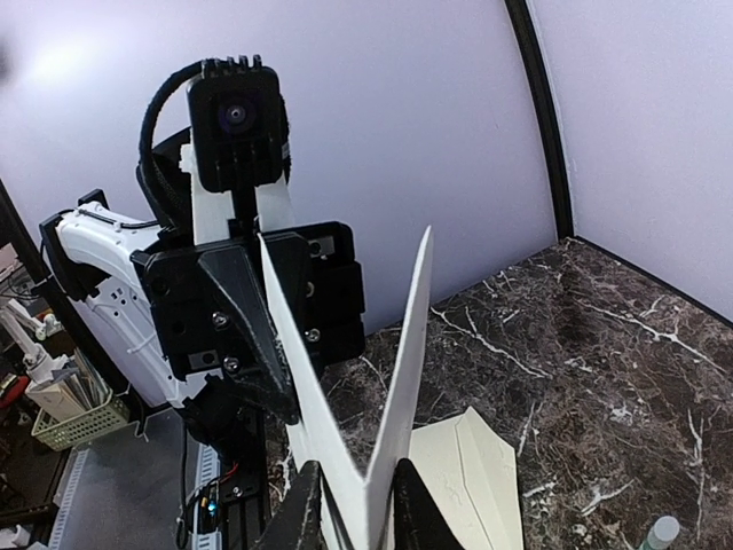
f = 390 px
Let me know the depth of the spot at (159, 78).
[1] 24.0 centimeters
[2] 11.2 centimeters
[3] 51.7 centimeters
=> 3
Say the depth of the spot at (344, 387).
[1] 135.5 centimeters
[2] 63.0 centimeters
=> 2
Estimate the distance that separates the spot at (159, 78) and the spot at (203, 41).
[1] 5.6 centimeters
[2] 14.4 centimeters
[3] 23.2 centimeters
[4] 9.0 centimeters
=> 4
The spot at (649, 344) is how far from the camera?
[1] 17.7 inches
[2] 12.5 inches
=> 1
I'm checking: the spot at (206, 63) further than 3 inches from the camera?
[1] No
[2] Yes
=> 2
